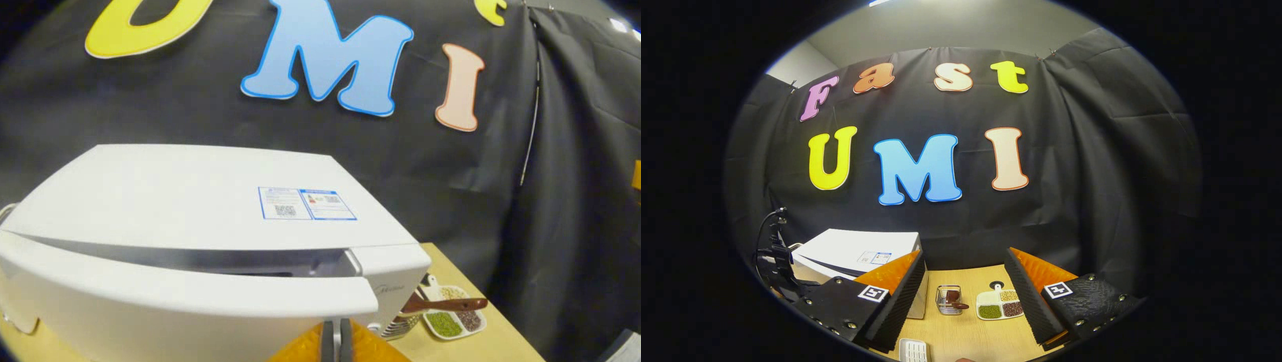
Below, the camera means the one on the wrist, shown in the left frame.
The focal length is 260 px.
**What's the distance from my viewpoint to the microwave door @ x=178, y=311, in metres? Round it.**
0.10

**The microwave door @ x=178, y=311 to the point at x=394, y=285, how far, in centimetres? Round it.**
17

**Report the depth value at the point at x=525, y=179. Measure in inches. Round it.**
28

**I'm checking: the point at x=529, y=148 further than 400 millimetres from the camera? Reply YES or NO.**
YES

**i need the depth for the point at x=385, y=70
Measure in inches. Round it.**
22

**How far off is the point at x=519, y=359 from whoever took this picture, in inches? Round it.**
11

